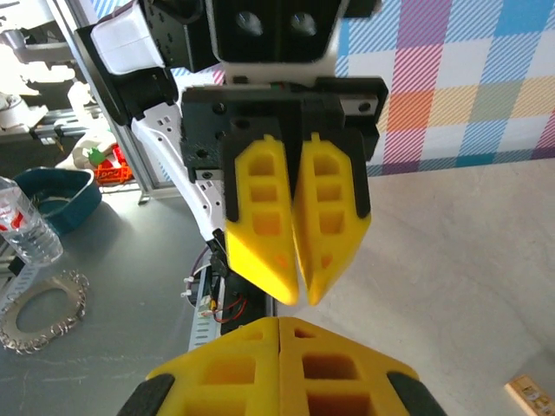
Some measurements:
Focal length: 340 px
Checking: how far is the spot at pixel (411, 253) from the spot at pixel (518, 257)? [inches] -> Between the spot at pixel (411, 253) and the spot at pixel (518, 257), the distance is 6.6 inches.
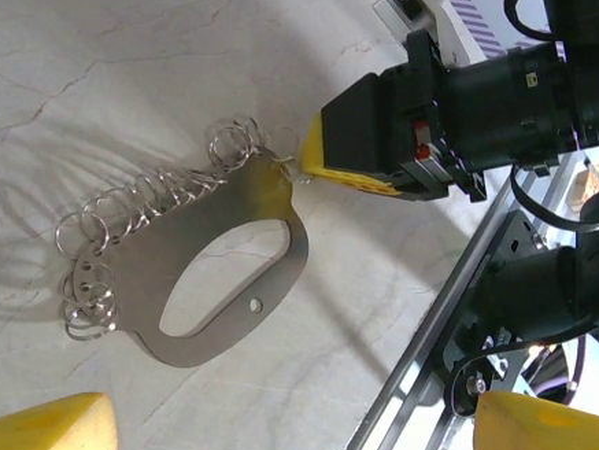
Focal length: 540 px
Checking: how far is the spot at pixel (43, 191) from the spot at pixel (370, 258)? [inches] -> Between the spot at pixel (43, 191) and the spot at pixel (370, 258), the distance is 8.1 inches.
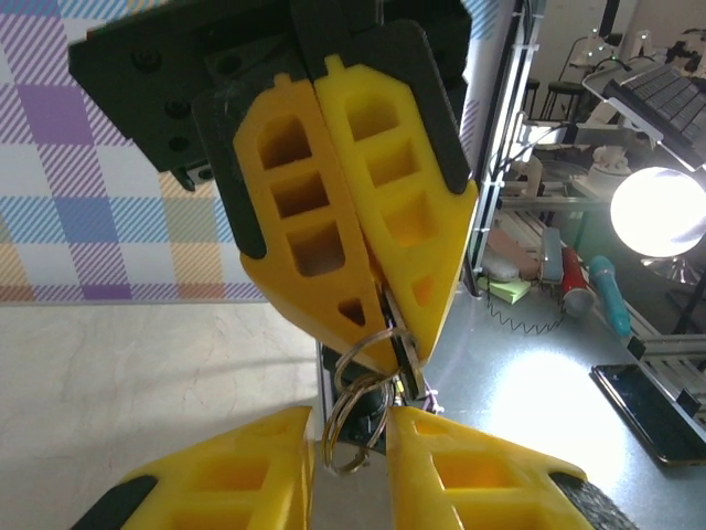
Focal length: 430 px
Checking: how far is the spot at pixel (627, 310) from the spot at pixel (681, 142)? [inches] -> Between the spot at pixel (627, 310) and the spot at pixel (681, 142), the distance is 13.3 inches.
